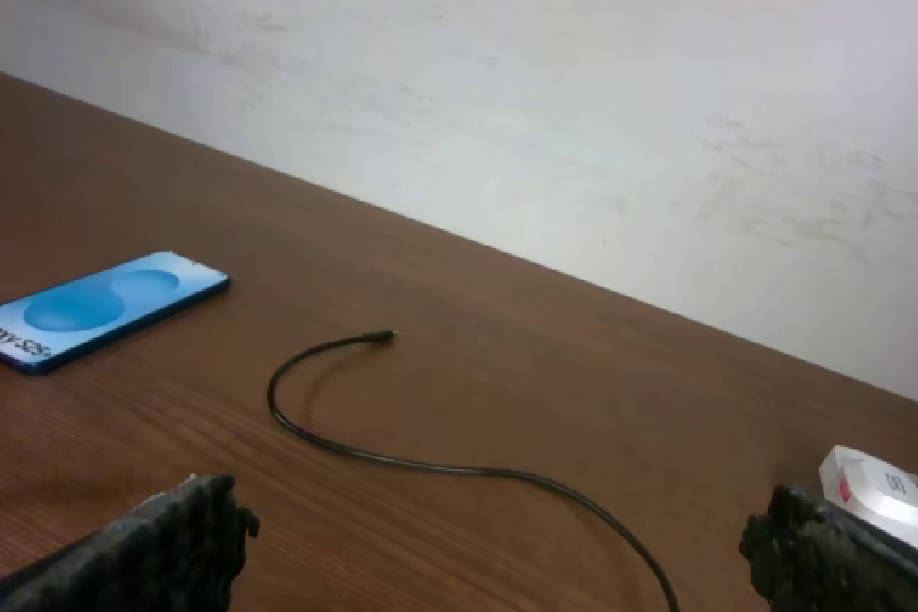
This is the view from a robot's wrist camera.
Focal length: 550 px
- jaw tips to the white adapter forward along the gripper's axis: 183 millimeters
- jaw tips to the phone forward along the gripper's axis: 241 millimeters
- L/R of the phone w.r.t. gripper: left
